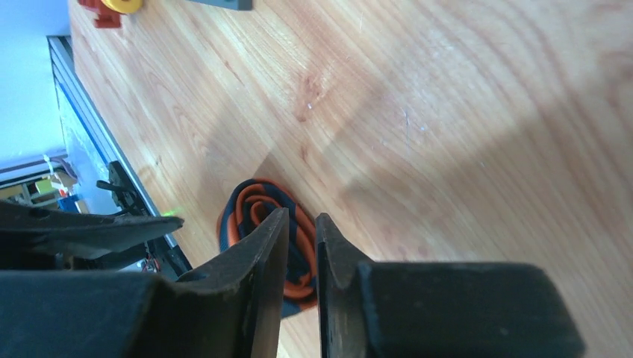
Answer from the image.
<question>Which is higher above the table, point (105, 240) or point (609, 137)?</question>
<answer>Point (105, 240) is higher.</answer>
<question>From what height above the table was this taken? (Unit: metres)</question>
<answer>It's 0.119 m up.</answer>
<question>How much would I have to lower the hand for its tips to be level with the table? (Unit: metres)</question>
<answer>The tips are 0.028 m up.</answer>
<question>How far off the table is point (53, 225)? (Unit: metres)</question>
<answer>Its height is 0.104 m.</answer>
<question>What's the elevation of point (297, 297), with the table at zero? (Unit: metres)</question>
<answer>Its height is 0.033 m.</answer>
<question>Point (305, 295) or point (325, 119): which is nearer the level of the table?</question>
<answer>Point (325, 119) is lower.</answer>
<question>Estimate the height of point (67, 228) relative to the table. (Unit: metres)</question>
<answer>It's 0.099 m up.</answer>
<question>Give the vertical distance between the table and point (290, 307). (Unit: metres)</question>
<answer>It's 0.037 m up.</answer>
